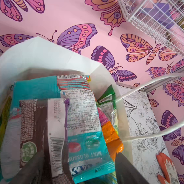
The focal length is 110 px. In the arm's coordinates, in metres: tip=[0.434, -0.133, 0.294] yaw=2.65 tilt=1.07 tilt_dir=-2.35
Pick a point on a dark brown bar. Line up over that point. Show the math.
Dark brown bar: pixel (36, 129)
Spot straight below the gripper: (71, 160)
Offset right in the picture ≈ -0.033 m
Offset up in the picture ≈ 0.027 m
Picture right, in the arm's axes = (cos(yaw), sin(yaw)) = (cos(2.65), sin(2.65)) = (-0.882, 0.472)
Picture up, in the arm's axes = (-sin(yaw), cos(yaw)) = (-0.472, -0.882)
Move = offset right × picture right + offset up × picture up = -0.033 × (-0.882, 0.472) + 0.027 × (-0.472, -0.882) = (0.016, -0.039) m
Goal = tip + move = (0.434, -0.133) + (0.016, -0.039) = (0.450, -0.172) m
Length of the move = √(0.016² + (-0.039)²) = 0.042 m
Lined up before the move (within 0.02 m)? 0.042 ≥ 0.02, so no
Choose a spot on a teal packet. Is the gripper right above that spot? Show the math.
Teal packet: pixel (86, 139)
Spot straight below the gripper: (71, 160)
Offset right in the picture ≈ 0.025 m
Offset up in the picture ≈ 0.023 m
Picture right, in the arm's axes = (cos(yaw), sin(yaw)) = (cos(2.65), sin(2.65)) = (-0.882, 0.472)
Picture up, in the arm's axes = (-sin(yaw), cos(yaw)) = (-0.472, -0.882)
Move = offset right × picture right + offset up × picture up = 0.025 × (-0.882, 0.472) + 0.023 × (-0.472, -0.882) = (-0.033, -0.008) m
Goal = tip + move = (0.434, -0.133) + (-0.033, -0.008) = (0.401, -0.141) m
Length of the move = √((-0.033)² + (-0.008)²) = 0.034 m
Lined up (within 0.02 m)? 0.034 ≥ 0.02, so no
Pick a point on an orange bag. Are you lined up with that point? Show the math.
Orange bag: pixel (112, 137)
Spot straight below the gripper: (71, 160)
Offset right in the picture ≈ 0.062 m
Offset up in the picture ≈ 0.025 m
Picture right, in the arm's axes = (cos(yaw), sin(yaw)) = (cos(2.65), sin(2.65)) = (-0.882, 0.472)
Picture up, in the arm's axes = (-sin(yaw), cos(yaw)) = (-0.472, -0.882)
Move = offset right × picture right + offset up × picture up = 0.062 × (-0.882, 0.472) + 0.025 × (-0.472, -0.882) = (-0.066, 0.007) m
Goal = tip + move = (0.434, -0.133) + (-0.066, 0.007) = (0.368, -0.126) m
Length of the move = √((-0.066)² + 0.007²) = 0.066 m
Lined up (within 0.02 m)? 0.066 ≥ 0.02, so no
